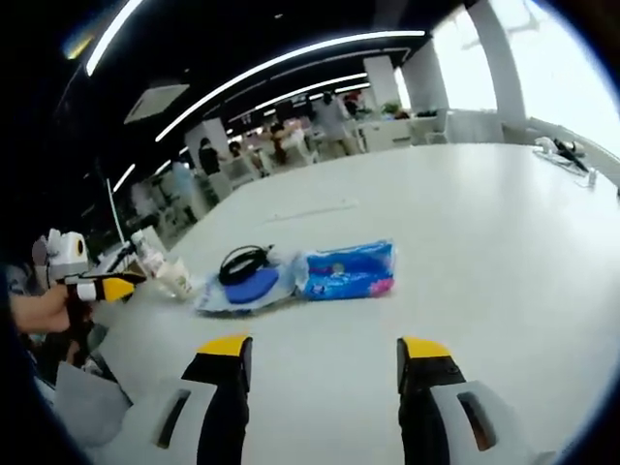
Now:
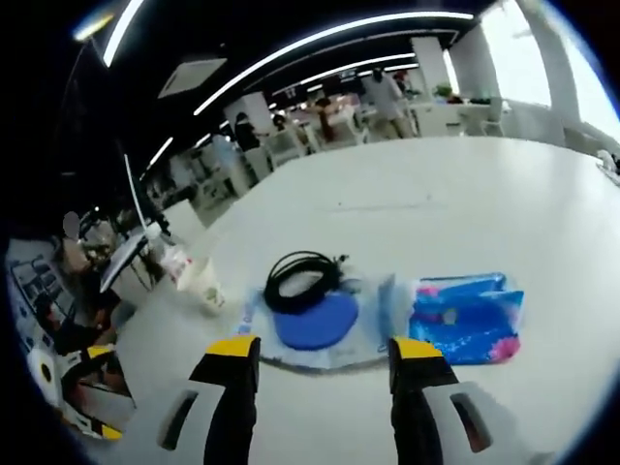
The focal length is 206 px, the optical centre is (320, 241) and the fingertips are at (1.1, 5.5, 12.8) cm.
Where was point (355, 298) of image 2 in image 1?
[276, 269]
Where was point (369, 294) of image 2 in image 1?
[285, 265]
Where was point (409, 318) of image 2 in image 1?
[307, 273]
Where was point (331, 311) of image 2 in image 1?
[261, 278]
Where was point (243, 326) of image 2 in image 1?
[203, 298]
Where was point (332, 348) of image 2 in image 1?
[260, 298]
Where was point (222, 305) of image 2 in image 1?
[189, 291]
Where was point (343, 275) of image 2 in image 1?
[270, 258]
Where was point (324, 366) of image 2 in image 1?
[252, 307]
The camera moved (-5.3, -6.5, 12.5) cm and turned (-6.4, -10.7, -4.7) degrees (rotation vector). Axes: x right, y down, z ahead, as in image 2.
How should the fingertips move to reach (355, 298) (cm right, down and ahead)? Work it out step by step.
Same point in image 1: (276, 269)
Lens distortion: small
With the camera's turn undone = (276, 269) rotated by (6.4, 10.7, 4.7) degrees = (314, 243)
Shift in y = 243 - 298 = -55 px
Pixels from centre = 243 - 241 = 2 px
Depth = (focal length * move down - pixels from centre * move ahead) / shift = (206 * (-6.5) - 2 * 12.5) / (-55) = (-1339 - 25) / (-55) = -1364 / (-55) = 24.8 cm
Right of the camera ≈ 4.4 cm
Down from the camera ≈ 7.1 cm
From the fingertips = (right, down, depth) - fingertips = (4.4, 7.1, 24.8) - (1.1, 5.5, 12.8) = (3.3, 1.6, 12.0) cm
Between the fingers? no
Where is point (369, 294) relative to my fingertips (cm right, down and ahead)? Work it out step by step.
Same point in image 1: (285, 265)
Lens distortion: small
With the camera's turn undone = (285, 265) rotated by (6.4, 10.7, 4.7) degrees = (323, 240)
Shift in y = 240 - 294 = -54 px
Pixels from centre = 240 - 241 = -1 px
Depth = (focal length * move down - pixels from centre * move ahead) / shift = (206 * (-6.5) - (-1) * 12.5) / (-54) = (-1339 - (-12.5)) / (-54) = -1326.5 / (-54) = 24.6 cm
Right of the camera ≈ 6.2 cm
Down from the camera ≈ 6.5 cm
From the fingertips = (right, down, depth) - fingertips = (6.2, 6.5, 24.6) - (1.1, 5.5, 12.8) = (5.1, 1.0, 11.8) cm
Between the fingers? no
